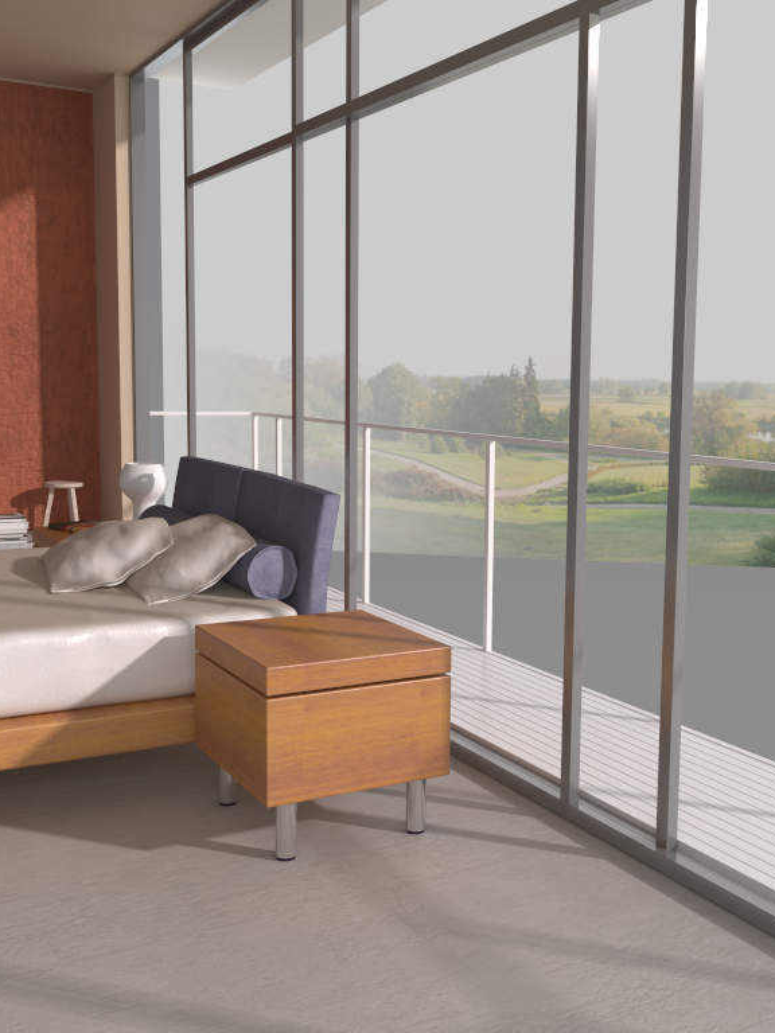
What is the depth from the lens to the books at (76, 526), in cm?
584.4
